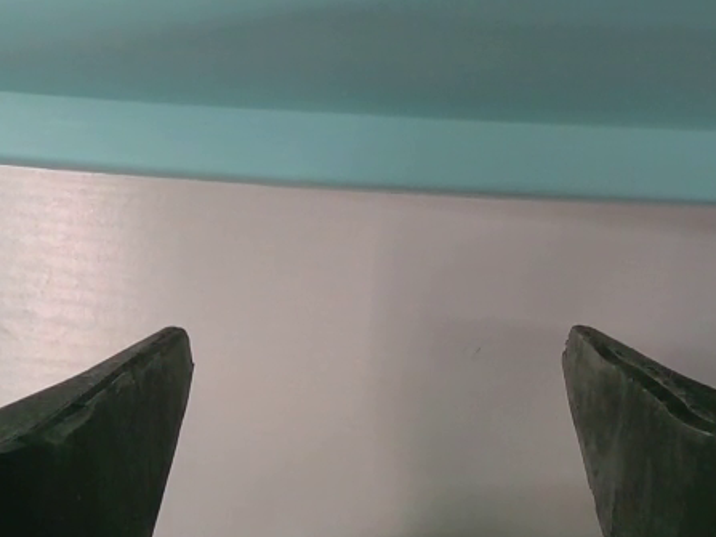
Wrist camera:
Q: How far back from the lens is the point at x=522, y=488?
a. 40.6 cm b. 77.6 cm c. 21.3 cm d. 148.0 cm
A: c
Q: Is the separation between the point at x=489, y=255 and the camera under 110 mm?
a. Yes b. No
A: b
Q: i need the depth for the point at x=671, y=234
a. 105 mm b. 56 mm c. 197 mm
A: c
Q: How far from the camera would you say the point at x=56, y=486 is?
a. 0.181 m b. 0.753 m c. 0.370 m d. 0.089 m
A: d
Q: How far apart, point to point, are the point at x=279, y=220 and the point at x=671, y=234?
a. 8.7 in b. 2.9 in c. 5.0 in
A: c
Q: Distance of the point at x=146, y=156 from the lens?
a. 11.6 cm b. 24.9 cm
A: a
